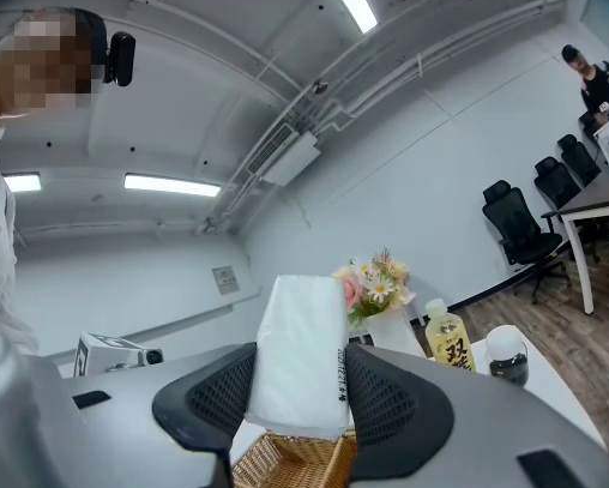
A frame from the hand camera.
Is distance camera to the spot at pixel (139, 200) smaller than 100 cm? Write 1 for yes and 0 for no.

0

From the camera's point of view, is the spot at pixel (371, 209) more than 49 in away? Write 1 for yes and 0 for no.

1

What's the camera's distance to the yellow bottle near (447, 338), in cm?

18.9 cm.

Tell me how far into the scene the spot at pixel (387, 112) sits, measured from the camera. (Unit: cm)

214.3 cm.

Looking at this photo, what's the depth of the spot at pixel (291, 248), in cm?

312.0 cm.

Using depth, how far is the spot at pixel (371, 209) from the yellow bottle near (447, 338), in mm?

2367 mm.

